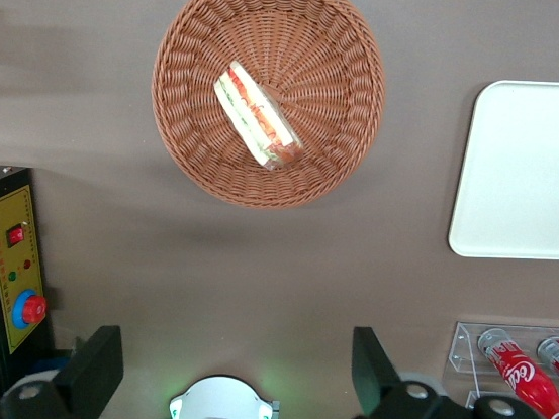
How much extra distance from the camera does pixel <362, 213> have compared with the sandwich at <254, 116>?
A) 24.6 centimetres B) 5.0 centimetres C) 14.4 centimetres D) 8.5 centimetres

C

Depth reading at the cream tray at <530, 172>?
A) 95.0 centimetres B) 249.8 centimetres C) 58.6 centimetres D) 154.1 centimetres

C

I'm wondering how far the round reddish-brown woven basket at <339, 61> is from the yellow panel at <3, 263>.
A) 52.4 centimetres B) 89.2 centimetres

A

Give an estimate of the distance between the sandwich at <254, 116> and the cream tray at <530, 172>.
A) 197.3 centimetres B) 42.3 centimetres C) 426.1 centimetres D) 91.4 centimetres

B

how far away is pixel <153, 252> from the camera in this shot
A) 62.4 centimetres B) 130.6 centimetres

A

Find the distance between pixel <90, 223> and pixel <433, 84>.
A) 31.0 centimetres B) 54.8 centimetres

B

Using depth, how far is pixel <190, 59> from pixel <51, 209>?
A) 17.4 centimetres B) 32.1 centimetres

B

Report the depth value at the yellow panel at <3, 263>.
A) 51.6 centimetres B) 29.6 centimetres

A

